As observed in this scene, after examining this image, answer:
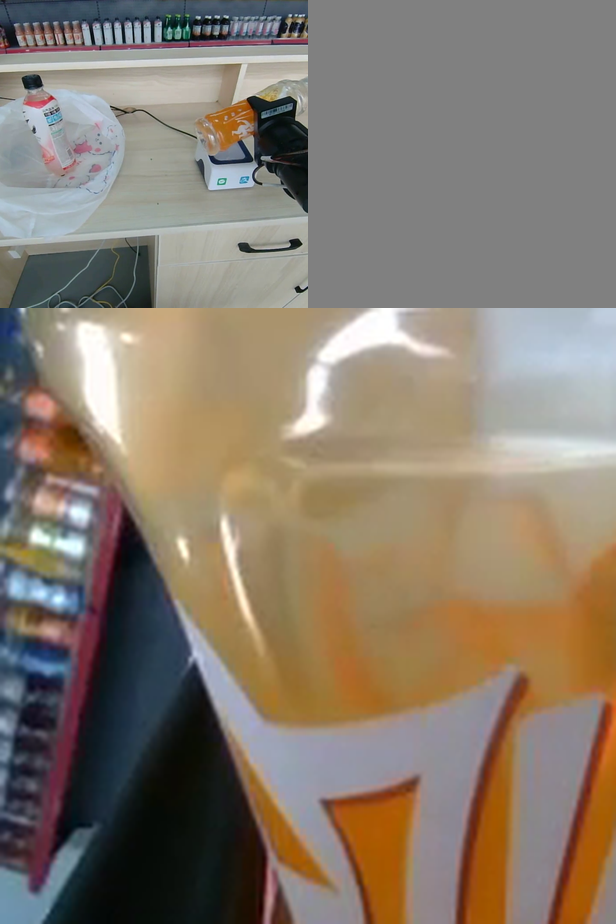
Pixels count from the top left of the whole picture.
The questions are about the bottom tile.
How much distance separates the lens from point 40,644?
1989 millimetres

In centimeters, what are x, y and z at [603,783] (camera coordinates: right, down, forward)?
(2.0, 1.1, 7.9)

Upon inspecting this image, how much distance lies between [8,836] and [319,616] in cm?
221.6

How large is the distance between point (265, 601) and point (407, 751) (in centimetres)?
1.4

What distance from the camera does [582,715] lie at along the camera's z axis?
0.077 metres

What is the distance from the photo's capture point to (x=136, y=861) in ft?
0.303

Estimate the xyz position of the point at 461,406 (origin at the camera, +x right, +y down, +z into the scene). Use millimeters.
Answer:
(10, -13, 72)

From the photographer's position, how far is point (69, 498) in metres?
1.857

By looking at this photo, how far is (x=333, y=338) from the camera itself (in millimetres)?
74

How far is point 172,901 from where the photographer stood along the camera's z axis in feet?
0.293

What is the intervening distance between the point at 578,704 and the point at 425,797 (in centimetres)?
1.2

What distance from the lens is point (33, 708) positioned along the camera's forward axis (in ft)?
6.708

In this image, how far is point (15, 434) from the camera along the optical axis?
1856 millimetres

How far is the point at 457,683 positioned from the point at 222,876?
2.6 cm

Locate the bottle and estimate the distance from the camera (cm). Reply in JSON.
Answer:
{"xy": [510, 772], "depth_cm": 7.8}
